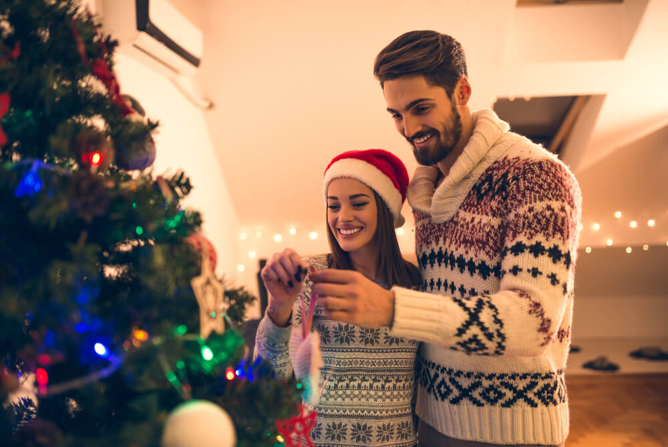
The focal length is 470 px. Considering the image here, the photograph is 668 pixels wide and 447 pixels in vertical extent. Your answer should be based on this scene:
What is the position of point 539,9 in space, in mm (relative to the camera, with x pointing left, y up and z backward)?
(-1179, 1229, -2688)

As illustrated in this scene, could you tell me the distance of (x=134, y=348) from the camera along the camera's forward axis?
487 mm

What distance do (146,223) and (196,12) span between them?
8.08ft

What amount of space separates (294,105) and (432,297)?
8.55ft

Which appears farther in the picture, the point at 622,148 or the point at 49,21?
the point at 622,148

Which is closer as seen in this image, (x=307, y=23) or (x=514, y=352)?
(x=514, y=352)

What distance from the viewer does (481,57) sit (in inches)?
109

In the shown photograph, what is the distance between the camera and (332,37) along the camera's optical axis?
2723 mm

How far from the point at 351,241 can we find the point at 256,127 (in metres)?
2.43

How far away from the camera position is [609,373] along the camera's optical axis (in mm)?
3539

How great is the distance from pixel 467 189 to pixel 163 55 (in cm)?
170

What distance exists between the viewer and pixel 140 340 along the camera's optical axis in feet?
1.66

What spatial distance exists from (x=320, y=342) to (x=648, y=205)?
12.5ft

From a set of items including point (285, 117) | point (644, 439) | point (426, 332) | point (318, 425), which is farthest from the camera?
point (285, 117)

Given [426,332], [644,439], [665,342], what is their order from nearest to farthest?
[426,332] → [644,439] → [665,342]

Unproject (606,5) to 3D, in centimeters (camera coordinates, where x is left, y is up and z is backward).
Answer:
(-152, 122, -262)

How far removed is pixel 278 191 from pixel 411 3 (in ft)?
6.14

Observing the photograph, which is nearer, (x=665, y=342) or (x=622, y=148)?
(x=622, y=148)

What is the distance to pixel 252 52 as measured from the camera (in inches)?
112

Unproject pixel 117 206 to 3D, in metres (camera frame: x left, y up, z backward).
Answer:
(0.25, 0.02, -0.54)

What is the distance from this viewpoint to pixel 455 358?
101 cm

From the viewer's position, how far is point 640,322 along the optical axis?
14.3 ft

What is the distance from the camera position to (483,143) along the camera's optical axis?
1018 mm
